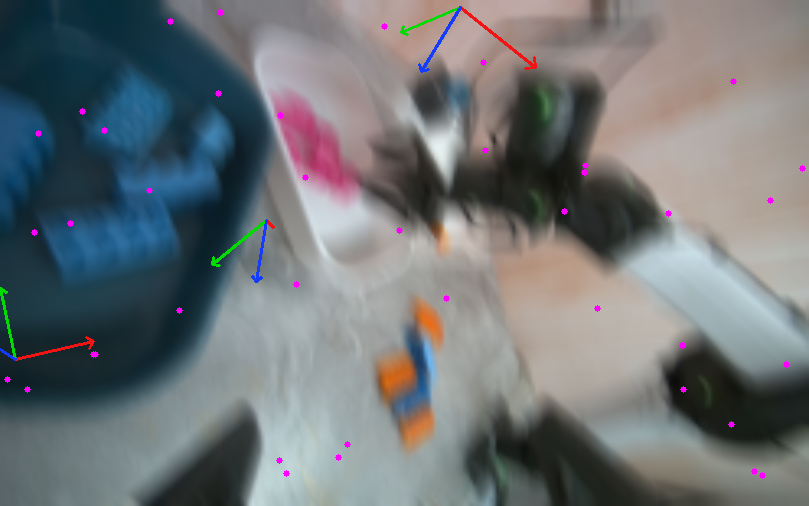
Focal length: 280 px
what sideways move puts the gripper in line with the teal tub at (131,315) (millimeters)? 189 mm left.
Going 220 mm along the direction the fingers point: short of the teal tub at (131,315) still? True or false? False.
